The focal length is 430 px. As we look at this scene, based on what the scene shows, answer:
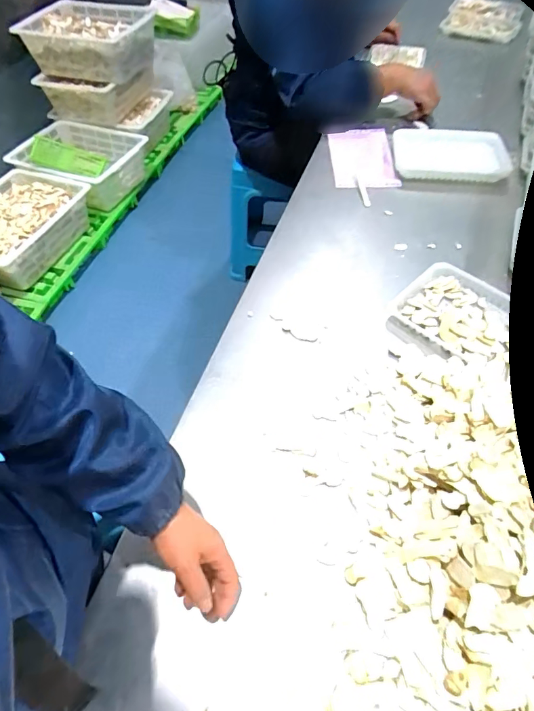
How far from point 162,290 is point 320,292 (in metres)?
1.27

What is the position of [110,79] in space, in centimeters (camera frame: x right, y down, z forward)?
(-67.3, -118.9, 187.1)

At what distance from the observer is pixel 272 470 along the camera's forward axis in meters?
0.57

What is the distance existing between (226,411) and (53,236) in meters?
1.45

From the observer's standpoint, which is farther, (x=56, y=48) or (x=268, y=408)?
(x=56, y=48)

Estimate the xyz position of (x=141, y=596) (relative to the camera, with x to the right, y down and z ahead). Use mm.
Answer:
(-139, 269, 484)

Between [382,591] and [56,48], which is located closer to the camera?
[382,591]

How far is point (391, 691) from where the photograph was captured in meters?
0.43

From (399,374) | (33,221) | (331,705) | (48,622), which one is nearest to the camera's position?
(48,622)

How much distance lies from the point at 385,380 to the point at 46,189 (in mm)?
1752

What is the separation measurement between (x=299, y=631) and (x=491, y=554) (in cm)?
21.4

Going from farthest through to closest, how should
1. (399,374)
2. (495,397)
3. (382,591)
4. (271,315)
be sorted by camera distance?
(271,315)
(399,374)
(495,397)
(382,591)

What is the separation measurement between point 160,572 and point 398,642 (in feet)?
0.88

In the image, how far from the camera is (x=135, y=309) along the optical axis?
180.5 cm

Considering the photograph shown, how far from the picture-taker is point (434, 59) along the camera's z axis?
4.192 ft

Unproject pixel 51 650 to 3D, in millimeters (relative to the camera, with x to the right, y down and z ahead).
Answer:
(-156, 214, 314)

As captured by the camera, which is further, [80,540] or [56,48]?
[56,48]

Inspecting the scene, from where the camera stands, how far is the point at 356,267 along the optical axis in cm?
79.2

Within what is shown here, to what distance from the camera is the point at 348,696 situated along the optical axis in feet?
1.39

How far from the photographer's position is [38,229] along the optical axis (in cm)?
165.5

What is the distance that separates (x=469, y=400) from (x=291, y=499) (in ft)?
0.89

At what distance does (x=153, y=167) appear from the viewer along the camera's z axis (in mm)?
2219

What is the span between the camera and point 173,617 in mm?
474
